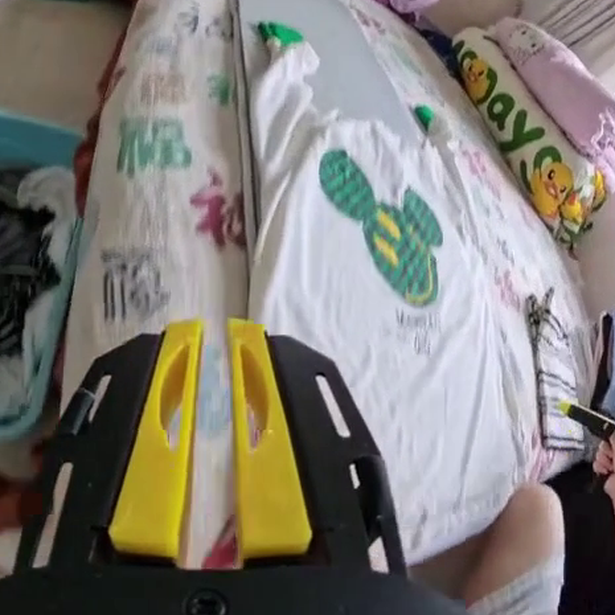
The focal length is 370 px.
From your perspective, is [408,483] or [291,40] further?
[291,40]

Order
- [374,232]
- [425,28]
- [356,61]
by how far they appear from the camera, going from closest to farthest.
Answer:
1. [374,232]
2. [356,61]
3. [425,28]

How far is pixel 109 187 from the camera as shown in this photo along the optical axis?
1.272ft

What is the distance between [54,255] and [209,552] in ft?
1.85

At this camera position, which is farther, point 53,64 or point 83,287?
point 53,64

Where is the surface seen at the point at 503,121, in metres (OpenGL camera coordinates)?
(0.917, 0.816, -1.474)

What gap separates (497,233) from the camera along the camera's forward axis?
99.7cm

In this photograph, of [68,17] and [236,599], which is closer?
[236,599]

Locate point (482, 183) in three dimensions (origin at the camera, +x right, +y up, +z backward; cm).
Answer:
(55.9, 37.9, -108.9)

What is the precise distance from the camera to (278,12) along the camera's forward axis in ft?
2.57

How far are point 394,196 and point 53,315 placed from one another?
61.7 centimetres

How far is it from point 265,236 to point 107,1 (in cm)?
168.7

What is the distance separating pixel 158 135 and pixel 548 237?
168.0cm

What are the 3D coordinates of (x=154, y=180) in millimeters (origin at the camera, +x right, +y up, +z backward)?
(-177, 154, -401)

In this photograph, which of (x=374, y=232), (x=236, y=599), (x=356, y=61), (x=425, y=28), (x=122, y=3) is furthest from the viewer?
(x=425, y=28)

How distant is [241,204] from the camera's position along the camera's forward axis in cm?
46.0

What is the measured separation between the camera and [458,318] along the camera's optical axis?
644 mm

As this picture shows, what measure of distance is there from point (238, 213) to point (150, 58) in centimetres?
34.7

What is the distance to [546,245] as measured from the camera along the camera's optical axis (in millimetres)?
1421

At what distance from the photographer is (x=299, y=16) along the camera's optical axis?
2.778 ft

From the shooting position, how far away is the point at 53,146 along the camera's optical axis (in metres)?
0.57

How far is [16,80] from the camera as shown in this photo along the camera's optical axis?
81.6cm

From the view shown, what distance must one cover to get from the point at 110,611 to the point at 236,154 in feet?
1.72
